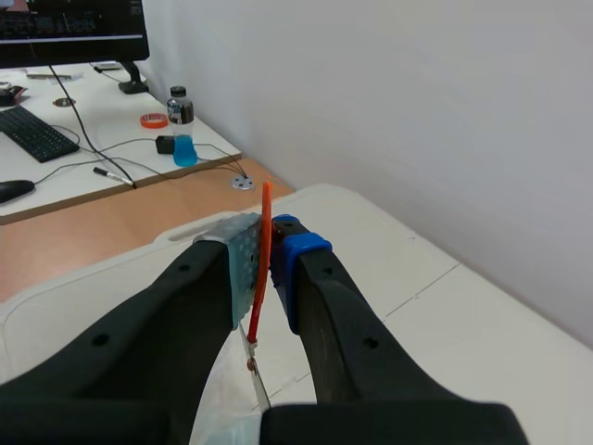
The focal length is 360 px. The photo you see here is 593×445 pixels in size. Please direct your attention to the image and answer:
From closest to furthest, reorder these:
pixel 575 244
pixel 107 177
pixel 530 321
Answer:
pixel 530 321 < pixel 575 244 < pixel 107 177

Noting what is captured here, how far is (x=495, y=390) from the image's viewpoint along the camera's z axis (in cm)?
39.2

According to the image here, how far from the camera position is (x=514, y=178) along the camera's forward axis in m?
0.562

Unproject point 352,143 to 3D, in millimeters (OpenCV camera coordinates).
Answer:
(112, -170, 801)

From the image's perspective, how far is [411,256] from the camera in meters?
0.548

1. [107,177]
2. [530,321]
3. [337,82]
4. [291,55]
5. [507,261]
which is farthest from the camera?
[107,177]

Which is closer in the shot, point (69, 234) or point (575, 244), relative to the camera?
point (575, 244)

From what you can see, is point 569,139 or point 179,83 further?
point 179,83

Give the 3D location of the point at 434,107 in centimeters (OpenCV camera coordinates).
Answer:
(22.9, -19.6, 62.4)

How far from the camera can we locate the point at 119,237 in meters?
0.816

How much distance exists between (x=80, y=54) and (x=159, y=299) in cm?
141.8

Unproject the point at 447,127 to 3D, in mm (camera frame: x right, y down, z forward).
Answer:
(249, -159, 618)

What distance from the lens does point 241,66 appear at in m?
1.023

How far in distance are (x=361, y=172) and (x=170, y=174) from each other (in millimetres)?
555

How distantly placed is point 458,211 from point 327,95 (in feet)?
1.241

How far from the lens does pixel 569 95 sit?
472 mm

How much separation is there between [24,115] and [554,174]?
58.44 inches

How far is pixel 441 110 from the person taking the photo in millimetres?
616

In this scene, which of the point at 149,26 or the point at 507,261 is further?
the point at 149,26

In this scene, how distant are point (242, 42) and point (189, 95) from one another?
449mm

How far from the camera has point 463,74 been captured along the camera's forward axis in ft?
1.857

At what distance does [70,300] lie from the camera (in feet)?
1.363

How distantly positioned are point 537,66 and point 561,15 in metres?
0.061
